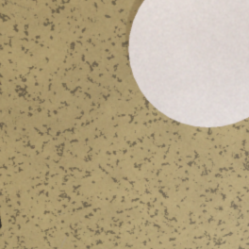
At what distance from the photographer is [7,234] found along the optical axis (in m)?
0.25

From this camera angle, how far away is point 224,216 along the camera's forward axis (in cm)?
23.2

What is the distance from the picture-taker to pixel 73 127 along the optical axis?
0.22m

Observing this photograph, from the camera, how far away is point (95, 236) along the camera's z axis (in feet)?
0.80

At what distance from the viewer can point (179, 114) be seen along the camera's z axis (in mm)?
205
